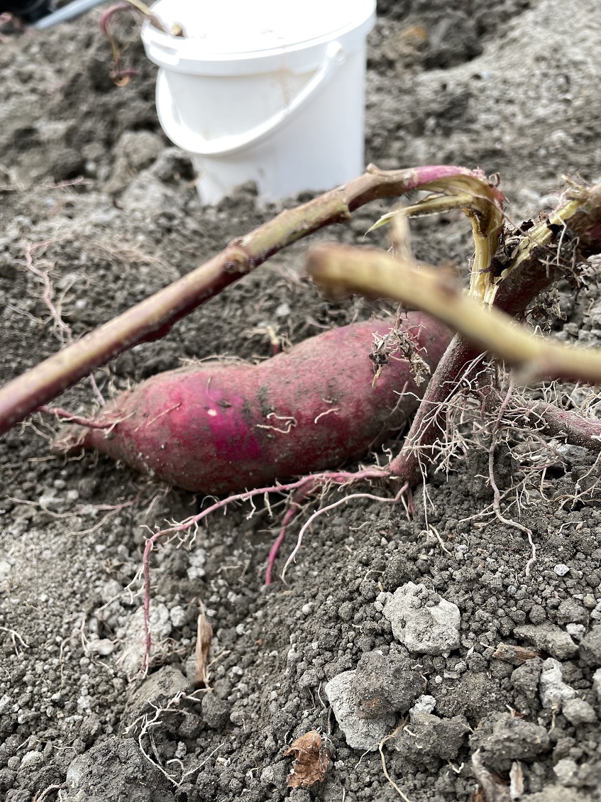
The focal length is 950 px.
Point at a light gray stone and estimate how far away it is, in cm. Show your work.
Pixel: (423, 620)
Endpoints: (392, 596), (458, 647)
Apparent size = sqrt((458 - 392)^2 + (647 - 596)^2) = 83 px
Real size: about 3.2 cm
Depth = focal length * real size / apparent size = 950 * 3.2 / 83 = 36.6 cm
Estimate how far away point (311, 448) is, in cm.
44.6
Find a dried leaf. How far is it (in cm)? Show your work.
Pixel: (203, 649)
Endpoints: (201, 602), (201, 685)
Apparent size = 685 - 602 = 83 px
Real size: about 3.7 cm
Depth = focal length * real size / apparent size = 950 * 3.7 / 83 = 42.3 cm
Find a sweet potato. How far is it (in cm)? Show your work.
Pixel: (267, 412)
Endpoints: (68, 444), (433, 367)
Apparent size = sqrt((433 - 68)^2 + (444 - 367)^2) = 373 px
Real size: about 17.6 cm
Depth = focal length * real size / apparent size = 950 * 17.6 / 373 = 44.8 cm
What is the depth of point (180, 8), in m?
0.612
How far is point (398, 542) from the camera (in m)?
0.400
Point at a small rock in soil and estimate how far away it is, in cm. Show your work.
Pixel: (431, 739)
Endpoints: (394, 747), (469, 729)
Apparent size = sqrt((469 - 394)^2 + (747 - 729)^2) = 77 px
Real size: about 2.8 cm
Depth = focal length * real size / apparent size = 950 * 2.8 / 77 = 34.5 cm
